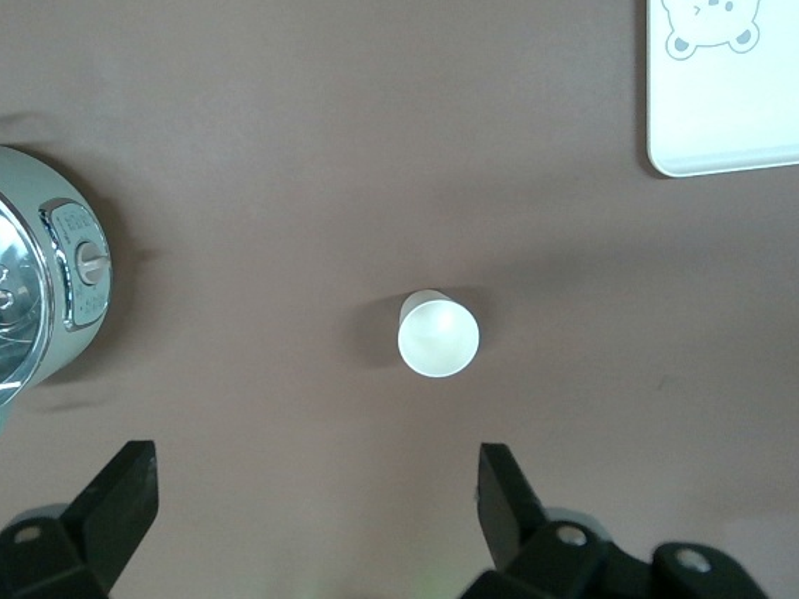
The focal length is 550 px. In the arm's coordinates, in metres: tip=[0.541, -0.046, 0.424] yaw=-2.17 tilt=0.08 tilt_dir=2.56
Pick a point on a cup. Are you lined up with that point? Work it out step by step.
Cup: pixel (436, 331)
Spot straight below the gripper: (341, 258)
Offset right in the image ≈ 0.091 m
Offset up in the image ≈ -0.059 m
Image right, in the arm's axes = (cos(yaw), sin(yaw)) = (cos(-2.17), sin(-2.17)) = (-0.564, -0.826)
Image up, in the arm's axes = (-sin(yaw), cos(yaw)) = (0.826, -0.564)
Move = offset right × image right + offset up × image up = 0.091 × (-0.564, -0.826) + (-0.059) × (0.826, -0.564) = (-0.100, -0.042) m
Goal = tip + move = (0.541, -0.046) + (-0.100, -0.042) = (0.441, -0.088) m
Distance to move = √((-0.100)² + (-0.042)²) = 0.108 m
Lined up (within 0.02 m)? 0.108 ≥ 0.02, so no
